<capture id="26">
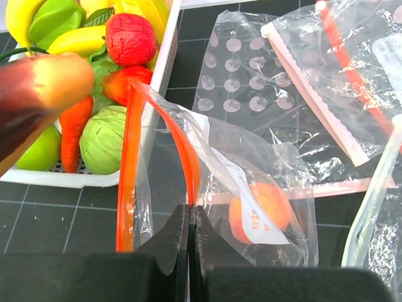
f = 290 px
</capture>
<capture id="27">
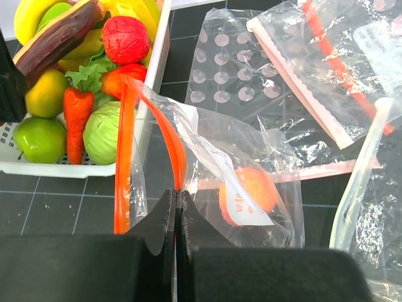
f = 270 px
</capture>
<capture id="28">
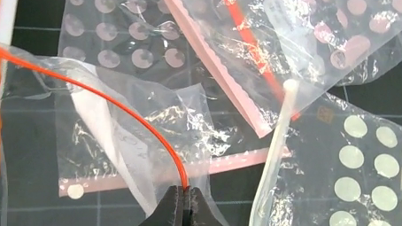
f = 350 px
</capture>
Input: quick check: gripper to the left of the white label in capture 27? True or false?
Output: True.
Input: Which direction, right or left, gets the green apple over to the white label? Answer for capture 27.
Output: Right.
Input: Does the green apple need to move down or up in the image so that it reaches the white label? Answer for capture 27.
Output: Up.
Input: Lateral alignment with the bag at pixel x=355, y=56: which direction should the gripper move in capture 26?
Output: Right.
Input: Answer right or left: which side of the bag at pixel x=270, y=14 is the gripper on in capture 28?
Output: Left.
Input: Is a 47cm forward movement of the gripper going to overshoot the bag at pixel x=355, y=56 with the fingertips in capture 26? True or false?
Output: True.
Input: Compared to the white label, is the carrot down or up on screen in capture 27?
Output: Down.
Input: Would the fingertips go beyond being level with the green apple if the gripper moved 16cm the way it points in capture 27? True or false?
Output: False.
